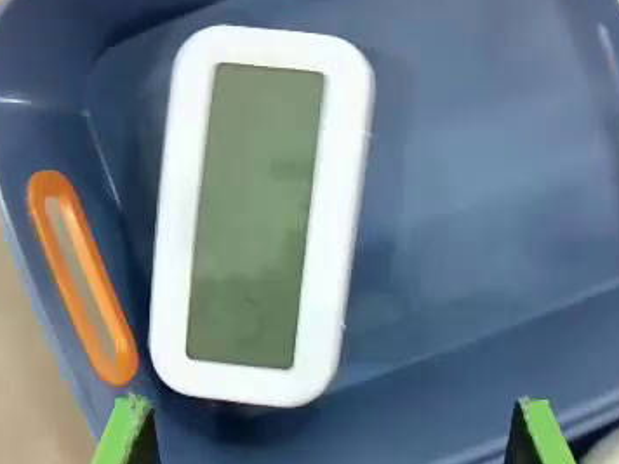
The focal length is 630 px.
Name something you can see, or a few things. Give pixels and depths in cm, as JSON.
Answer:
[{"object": "clock", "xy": [259, 216], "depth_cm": 22.1}, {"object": "basket", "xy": [588, 53], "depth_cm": 26.2}]

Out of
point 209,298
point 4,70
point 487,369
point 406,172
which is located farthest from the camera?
point 406,172

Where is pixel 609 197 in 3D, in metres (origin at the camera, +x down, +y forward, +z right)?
(-0.017, 0.269, 0.139)

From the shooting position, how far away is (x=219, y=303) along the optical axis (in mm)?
224

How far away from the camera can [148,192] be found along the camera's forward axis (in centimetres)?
27.3

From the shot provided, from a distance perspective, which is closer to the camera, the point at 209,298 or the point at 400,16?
the point at 209,298

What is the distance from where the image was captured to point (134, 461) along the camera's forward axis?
118mm

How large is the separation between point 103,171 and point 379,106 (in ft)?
0.411

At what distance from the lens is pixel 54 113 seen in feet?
0.775

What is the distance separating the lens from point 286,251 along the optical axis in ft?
0.728

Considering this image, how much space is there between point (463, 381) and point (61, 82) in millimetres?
204

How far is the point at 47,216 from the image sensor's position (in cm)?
20.7

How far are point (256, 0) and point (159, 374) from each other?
0.539 ft

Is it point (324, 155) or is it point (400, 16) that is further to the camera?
point (400, 16)

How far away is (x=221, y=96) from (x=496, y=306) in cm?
15.3

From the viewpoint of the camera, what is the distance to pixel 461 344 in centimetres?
27.5

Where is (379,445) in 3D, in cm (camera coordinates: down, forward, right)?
(7.7, 21.8, 2.6)

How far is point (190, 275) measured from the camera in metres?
0.223
